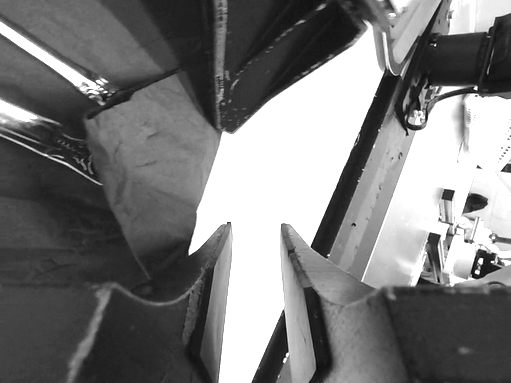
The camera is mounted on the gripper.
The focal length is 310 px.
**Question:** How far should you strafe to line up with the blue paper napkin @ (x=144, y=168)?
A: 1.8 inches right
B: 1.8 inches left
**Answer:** B

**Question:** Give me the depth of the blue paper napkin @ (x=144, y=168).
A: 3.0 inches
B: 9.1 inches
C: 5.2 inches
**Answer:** C

